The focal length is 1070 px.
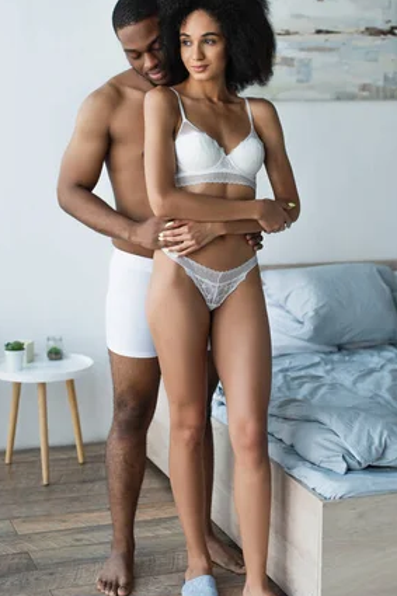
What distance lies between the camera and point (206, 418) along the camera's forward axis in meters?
3.01

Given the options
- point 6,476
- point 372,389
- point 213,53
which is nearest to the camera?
point 213,53

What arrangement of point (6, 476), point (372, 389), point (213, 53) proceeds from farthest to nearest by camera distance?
point (6, 476), point (372, 389), point (213, 53)

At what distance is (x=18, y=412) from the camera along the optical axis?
13.9 ft

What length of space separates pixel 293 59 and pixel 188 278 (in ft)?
6.61

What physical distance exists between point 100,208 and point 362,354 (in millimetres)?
1474

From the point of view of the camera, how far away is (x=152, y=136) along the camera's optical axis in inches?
101

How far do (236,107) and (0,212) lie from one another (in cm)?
166

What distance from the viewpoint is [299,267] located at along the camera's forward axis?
444cm

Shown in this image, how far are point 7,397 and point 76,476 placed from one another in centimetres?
49

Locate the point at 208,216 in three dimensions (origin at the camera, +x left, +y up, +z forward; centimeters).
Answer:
(-2, 20, 258)

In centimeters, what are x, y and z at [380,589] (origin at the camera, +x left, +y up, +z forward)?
(-44, -70, 260)

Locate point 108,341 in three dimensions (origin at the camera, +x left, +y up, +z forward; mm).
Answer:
(246, -119, 2939)

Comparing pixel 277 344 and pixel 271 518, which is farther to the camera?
pixel 277 344

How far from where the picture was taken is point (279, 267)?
173 inches

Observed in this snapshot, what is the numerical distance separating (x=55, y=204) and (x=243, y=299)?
1.70 metres

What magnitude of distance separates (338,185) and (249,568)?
2195 mm

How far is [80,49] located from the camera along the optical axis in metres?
4.12

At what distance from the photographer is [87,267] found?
4247 millimetres

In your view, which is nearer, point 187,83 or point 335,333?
point 187,83

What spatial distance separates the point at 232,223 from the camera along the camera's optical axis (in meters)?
2.62

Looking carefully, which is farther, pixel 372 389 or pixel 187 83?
pixel 372 389

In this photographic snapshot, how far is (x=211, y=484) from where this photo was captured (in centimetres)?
304
